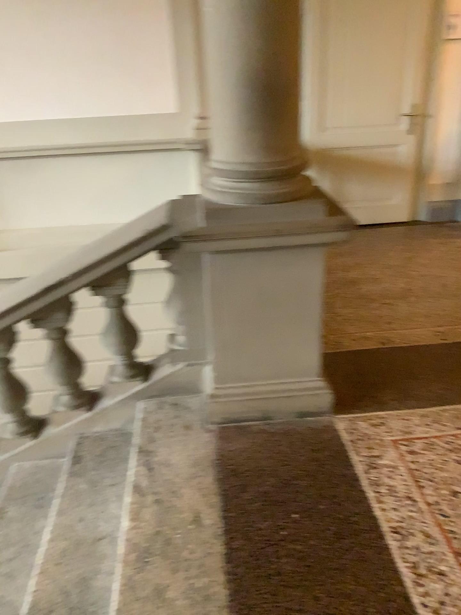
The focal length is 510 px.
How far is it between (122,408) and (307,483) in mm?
1027

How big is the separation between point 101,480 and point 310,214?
1.44 meters

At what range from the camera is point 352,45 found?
431cm

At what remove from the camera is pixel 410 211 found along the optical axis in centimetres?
487

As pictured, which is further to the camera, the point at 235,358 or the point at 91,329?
the point at 91,329

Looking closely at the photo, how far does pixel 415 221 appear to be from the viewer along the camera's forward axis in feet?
16.2

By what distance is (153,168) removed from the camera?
468cm

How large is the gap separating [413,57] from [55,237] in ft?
11.7

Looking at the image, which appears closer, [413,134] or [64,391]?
[64,391]

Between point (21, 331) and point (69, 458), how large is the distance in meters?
0.67

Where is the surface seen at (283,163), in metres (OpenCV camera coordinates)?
(0.20, -0.52, 1.93)

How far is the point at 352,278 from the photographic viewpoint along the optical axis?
3.74m

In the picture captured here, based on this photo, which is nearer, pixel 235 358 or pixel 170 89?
pixel 235 358

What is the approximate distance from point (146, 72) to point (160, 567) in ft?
12.9

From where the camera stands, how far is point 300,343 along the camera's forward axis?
2.19 meters

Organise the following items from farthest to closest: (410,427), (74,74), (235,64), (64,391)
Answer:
(74,74), (64,391), (410,427), (235,64)

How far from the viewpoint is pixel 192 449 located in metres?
2.15

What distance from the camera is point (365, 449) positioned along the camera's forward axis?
2094 millimetres

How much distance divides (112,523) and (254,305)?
1030 millimetres

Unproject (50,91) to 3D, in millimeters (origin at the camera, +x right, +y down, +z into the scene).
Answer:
(-1533, -1793, 4371)

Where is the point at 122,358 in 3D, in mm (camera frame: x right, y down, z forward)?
(-515, 275, 2457)

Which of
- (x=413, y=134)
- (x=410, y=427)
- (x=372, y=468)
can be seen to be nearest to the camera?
(x=372, y=468)

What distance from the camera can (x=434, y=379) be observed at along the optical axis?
2.52 metres
